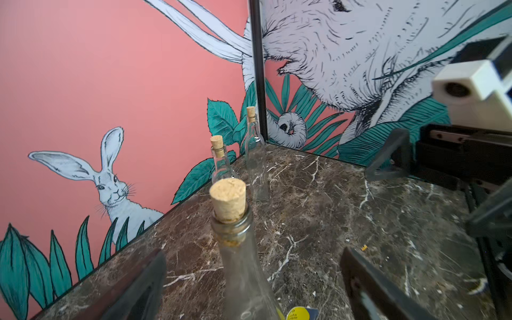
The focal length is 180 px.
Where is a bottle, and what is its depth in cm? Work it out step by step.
Position in the image: (255, 142)
Opposite edges: (251, 106), (259, 200)
Size in pixels = sqrt((259 - 251)^2 + (200 - 106)^2) = 94 px
Actual size ≈ 27.1 cm
Depth = focal length * actual size / size in pixels = 180 * 27.1 / 94 = 51.9 cm
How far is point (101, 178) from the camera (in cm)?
44.5
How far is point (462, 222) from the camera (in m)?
0.43
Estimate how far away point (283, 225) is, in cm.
48.5
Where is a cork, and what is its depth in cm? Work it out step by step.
Position in the image: (228, 189)
Opposite edges: (211, 200), (245, 200)
Size in pixels = 245 - 211 = 34 px
Actual size ≈ 2.0 cm
Depth = focal length * actual size / size in pixels = 180 * 2.0 / 34 = 10.6 cm
